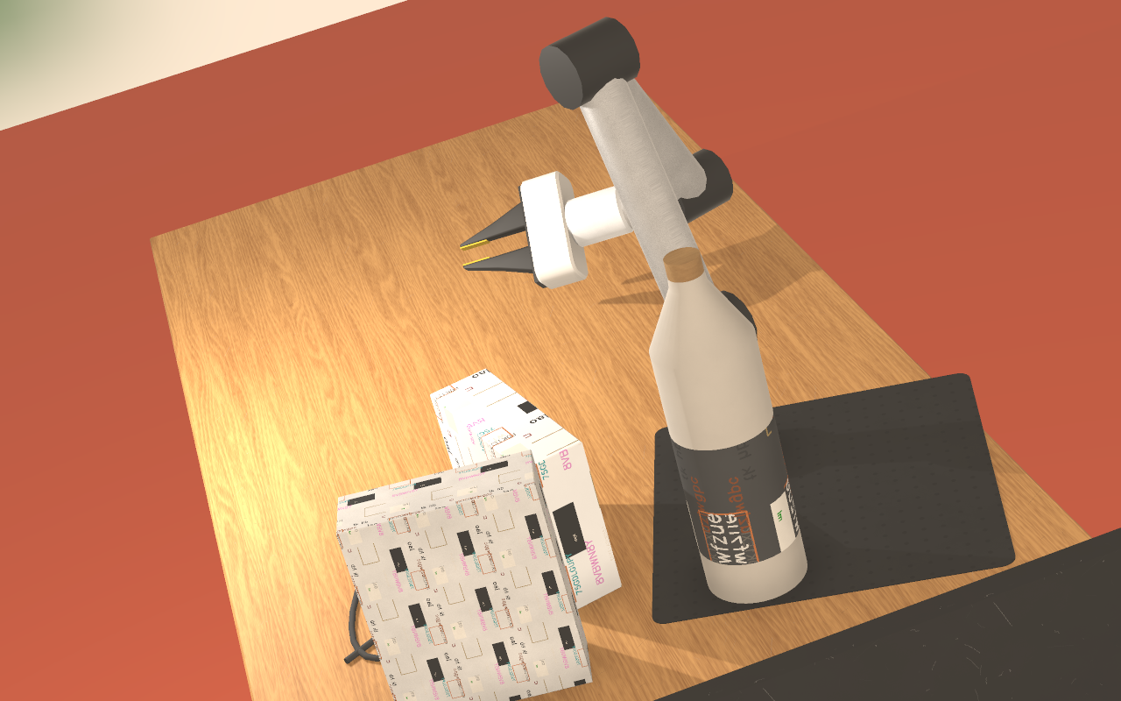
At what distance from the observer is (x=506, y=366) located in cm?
223.6

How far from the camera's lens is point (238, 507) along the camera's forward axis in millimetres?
2108

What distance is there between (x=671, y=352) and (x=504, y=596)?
23.8cm

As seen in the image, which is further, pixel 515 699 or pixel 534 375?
pixel 534 375

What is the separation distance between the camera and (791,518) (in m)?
1.738

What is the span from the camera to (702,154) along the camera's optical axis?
2144 mm

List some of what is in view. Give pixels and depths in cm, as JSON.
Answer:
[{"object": "bottle", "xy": [725, 438], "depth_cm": 167.4}]

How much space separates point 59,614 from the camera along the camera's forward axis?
11.766 ft

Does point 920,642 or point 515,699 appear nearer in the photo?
point 920,642

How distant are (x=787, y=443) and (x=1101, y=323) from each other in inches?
70.66

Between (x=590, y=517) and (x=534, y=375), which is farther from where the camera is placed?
(x=534, y=375)

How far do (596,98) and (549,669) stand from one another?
50.3 centimetres

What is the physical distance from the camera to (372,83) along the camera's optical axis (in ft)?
18.461

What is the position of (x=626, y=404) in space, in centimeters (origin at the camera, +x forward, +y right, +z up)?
(210.1, 6.7, -5.5)

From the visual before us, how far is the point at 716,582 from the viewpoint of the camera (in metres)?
1.759

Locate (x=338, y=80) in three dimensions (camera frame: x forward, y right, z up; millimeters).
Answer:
(5722, -614, 747)

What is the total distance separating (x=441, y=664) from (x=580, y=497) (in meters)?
0.190

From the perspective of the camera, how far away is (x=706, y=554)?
175.0 centimetres
